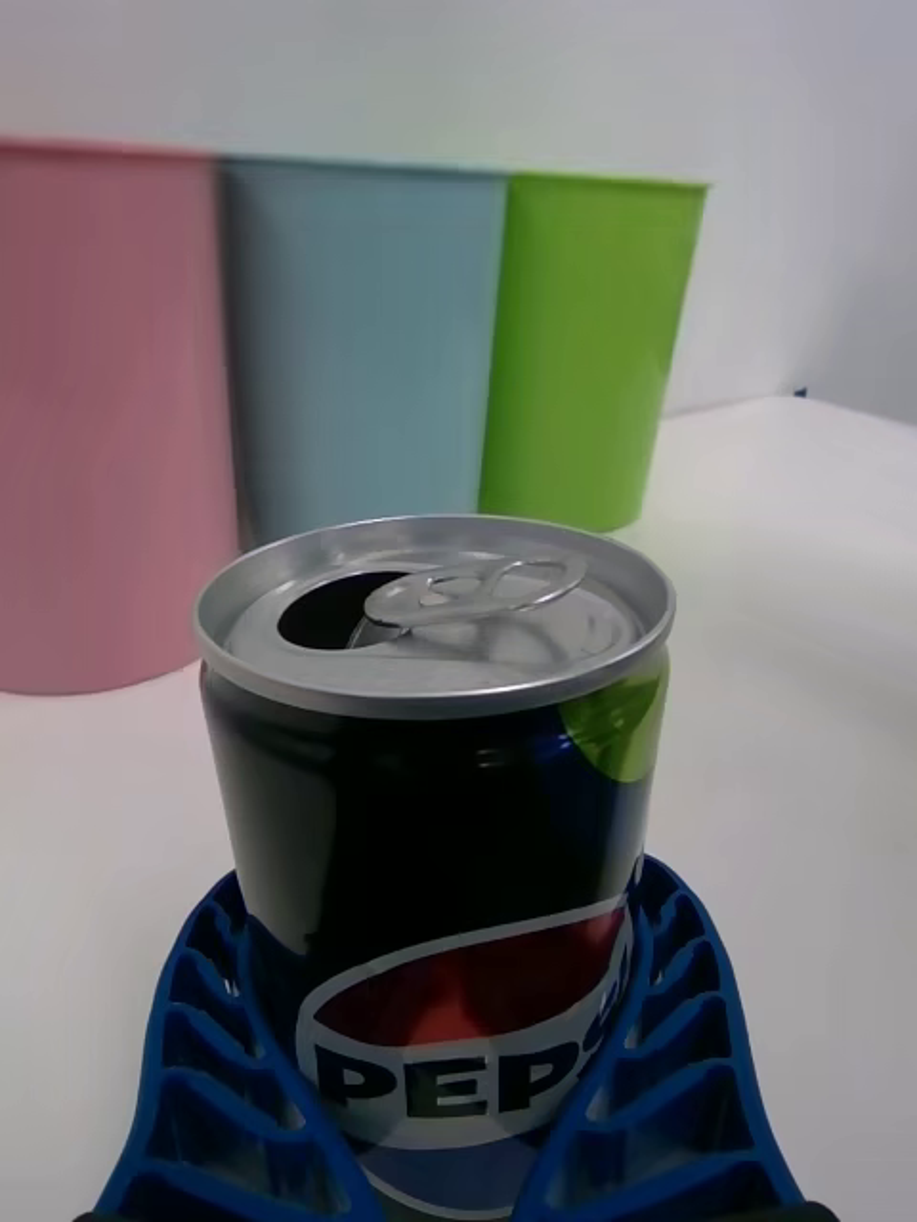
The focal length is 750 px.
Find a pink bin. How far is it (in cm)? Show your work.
Location: (115, 455)
Edge pixels: (118, 155), (118, 686)
Span in the image = 686 - 155 = 531 px
Actual span ≈ 21.8 cm
Distance from the camera = focal length × actual span / span in the image = 750 × 21.8 / 531 = 30.8 cm
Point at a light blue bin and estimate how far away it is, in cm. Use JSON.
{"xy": [362, 340], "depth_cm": 36.5}
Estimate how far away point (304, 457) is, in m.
0.399
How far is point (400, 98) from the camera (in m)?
0.476
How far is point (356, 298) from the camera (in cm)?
35.4
